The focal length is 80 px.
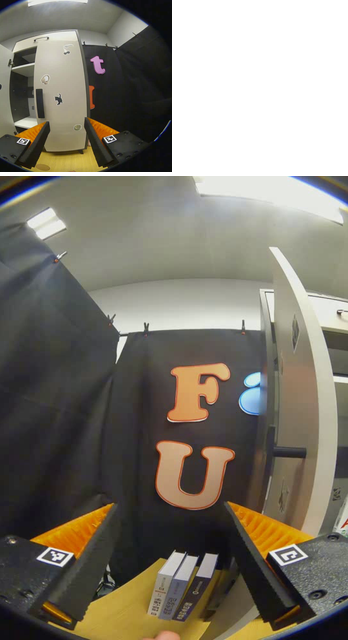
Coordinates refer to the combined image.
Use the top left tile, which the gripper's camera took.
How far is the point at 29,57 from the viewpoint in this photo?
522 mm

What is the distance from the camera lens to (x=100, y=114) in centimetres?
90.8

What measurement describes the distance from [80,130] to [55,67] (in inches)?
16.06

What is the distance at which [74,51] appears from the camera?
0.40 metres

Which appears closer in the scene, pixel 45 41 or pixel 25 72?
pixel 45 41

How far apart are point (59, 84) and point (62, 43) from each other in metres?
0.30

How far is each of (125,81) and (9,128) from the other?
1385 mm

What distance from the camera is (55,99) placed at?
0.34 metres

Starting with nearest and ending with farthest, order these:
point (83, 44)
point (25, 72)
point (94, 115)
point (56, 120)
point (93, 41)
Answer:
point (56, 120) → point (25, 72) → point (94, 115) → point (83, 44) → point (93, 41)

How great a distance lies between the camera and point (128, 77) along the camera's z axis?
974 mm

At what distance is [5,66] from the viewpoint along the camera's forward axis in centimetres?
27.0

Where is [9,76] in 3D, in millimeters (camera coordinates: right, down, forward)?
(-515, -85, 319)

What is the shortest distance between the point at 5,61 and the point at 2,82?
166 mm

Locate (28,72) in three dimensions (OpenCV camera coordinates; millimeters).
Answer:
(-465, -136, 495)

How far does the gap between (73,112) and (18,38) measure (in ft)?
8.32

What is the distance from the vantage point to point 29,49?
387 millimetres

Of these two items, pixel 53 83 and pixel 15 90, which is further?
pixel 15 90

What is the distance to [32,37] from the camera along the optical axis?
384mm

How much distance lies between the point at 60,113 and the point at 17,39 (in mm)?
2462

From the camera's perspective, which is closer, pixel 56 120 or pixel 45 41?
pixel 56 120

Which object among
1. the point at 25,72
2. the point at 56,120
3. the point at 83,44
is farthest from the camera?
the point at 83,44

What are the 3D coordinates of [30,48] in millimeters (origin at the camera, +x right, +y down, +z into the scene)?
(-375, -322, 386)

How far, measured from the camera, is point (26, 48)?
366 millimetres
